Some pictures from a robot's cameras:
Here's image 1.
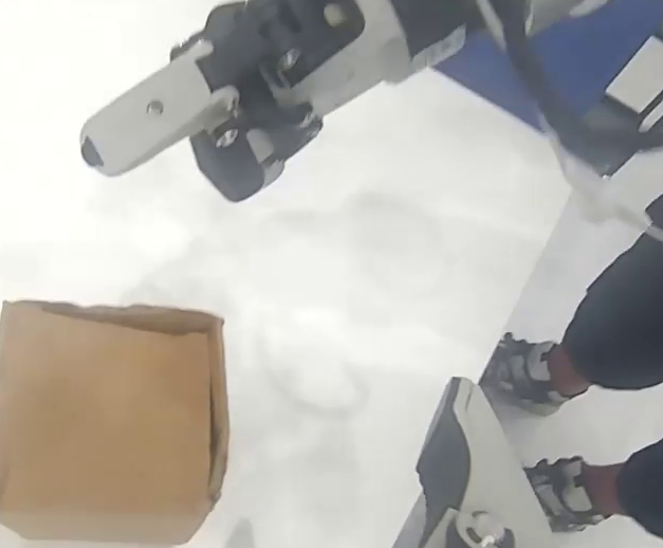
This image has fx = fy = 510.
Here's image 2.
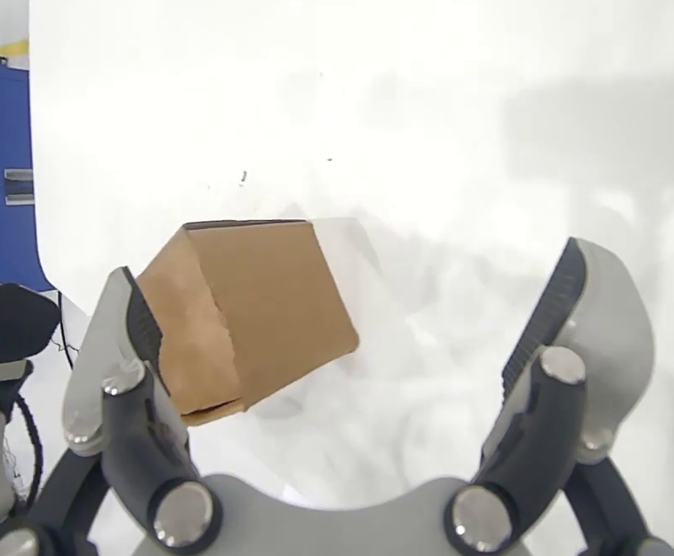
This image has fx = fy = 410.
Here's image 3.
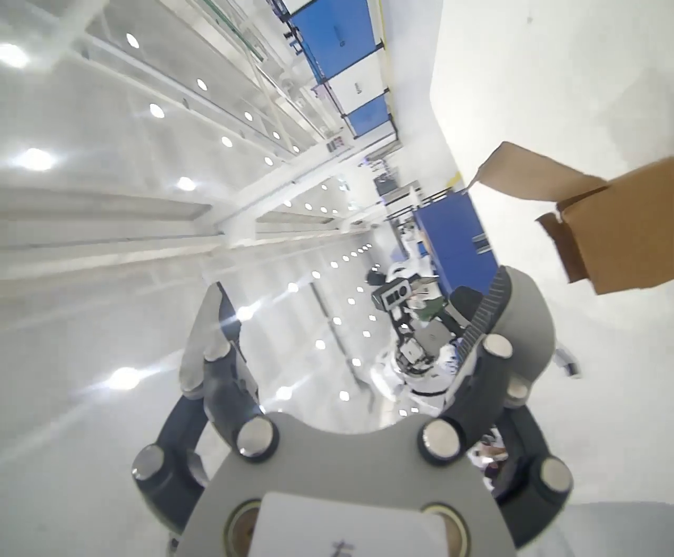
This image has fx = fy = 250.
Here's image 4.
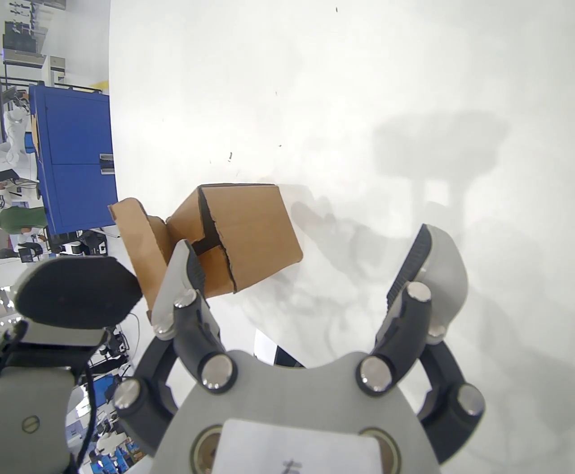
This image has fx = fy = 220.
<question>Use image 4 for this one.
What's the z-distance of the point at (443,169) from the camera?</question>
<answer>Approximately 134 mm.</answer>
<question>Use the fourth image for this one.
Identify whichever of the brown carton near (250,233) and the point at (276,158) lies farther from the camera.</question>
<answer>The point at (276,158).</answer>
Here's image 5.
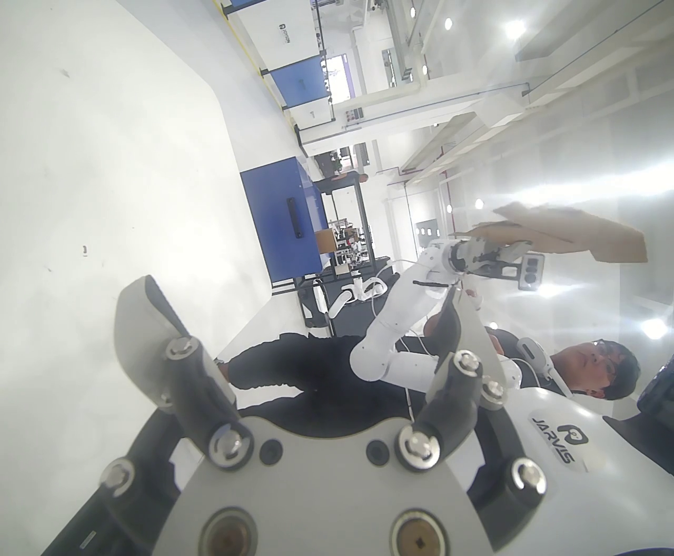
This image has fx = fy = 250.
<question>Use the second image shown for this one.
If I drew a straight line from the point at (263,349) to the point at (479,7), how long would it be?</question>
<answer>Approximately 177 mm.</answer>
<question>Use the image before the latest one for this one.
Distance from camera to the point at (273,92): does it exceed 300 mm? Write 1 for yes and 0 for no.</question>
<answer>0</answer>
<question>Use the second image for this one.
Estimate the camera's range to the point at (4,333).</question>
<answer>Approximately 186 mm.</answer>
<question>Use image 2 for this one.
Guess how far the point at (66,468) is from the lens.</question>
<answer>Approximately 76 mm.</answer>
